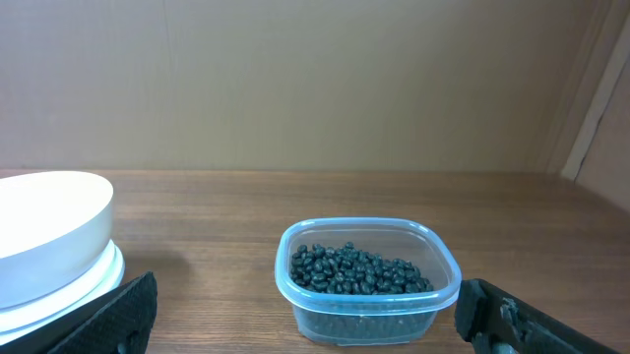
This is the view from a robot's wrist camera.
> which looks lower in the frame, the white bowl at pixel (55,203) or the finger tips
The finger tips.
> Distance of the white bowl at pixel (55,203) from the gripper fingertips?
Roughly 0.399 meters.
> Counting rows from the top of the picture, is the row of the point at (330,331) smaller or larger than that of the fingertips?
Larger.
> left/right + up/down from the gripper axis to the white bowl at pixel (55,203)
0.296 meters to the left, then 0.108 meters down.
